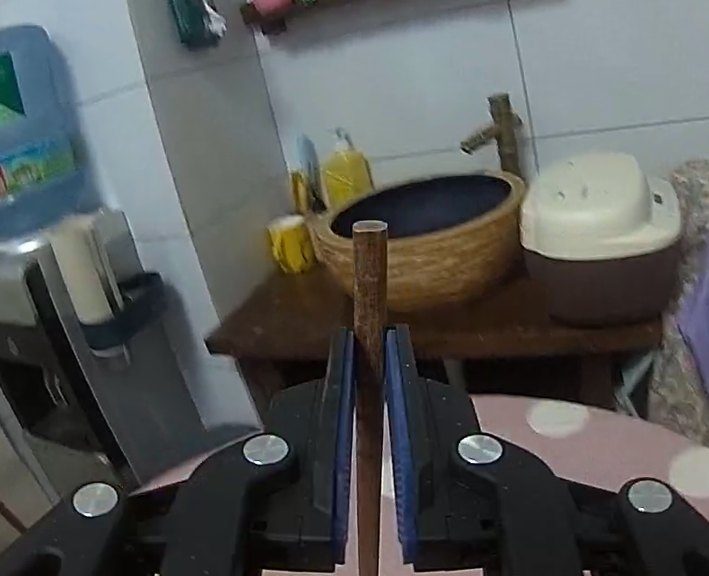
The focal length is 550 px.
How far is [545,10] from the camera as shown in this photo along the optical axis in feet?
3.15

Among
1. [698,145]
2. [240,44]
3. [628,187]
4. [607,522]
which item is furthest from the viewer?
[240,44]

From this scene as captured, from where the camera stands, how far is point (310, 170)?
126.7cm

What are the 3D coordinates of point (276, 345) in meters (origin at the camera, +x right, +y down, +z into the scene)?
(-0.136, 0.103, 0.965)

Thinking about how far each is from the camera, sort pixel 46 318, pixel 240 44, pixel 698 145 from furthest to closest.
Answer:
pixel 240 44, pixel 698 145, pixel 46 318

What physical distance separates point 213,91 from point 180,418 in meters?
0.72

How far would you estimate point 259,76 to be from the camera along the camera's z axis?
4.003 feet

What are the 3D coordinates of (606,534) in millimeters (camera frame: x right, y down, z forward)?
(35, 36, 67)

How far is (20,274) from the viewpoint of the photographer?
0.82 metres

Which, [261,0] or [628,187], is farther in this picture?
[261,0]

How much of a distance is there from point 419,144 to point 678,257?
2.177 feet

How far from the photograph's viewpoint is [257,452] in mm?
81

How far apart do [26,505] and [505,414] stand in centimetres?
113.7

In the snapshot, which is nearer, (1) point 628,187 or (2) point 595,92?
(1) point 628,187

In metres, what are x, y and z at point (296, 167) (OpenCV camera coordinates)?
(-0.140, -0.287, 1.296)

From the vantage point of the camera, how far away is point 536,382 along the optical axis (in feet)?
2.95

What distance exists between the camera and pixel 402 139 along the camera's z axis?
1.20m

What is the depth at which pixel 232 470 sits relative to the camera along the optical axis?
0.08 m

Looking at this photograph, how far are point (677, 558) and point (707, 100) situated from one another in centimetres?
117.9

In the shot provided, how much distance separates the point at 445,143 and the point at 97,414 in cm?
92.2

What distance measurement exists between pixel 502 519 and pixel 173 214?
3.329ft

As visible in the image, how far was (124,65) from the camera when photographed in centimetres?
88.6

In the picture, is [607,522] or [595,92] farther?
[595,92]
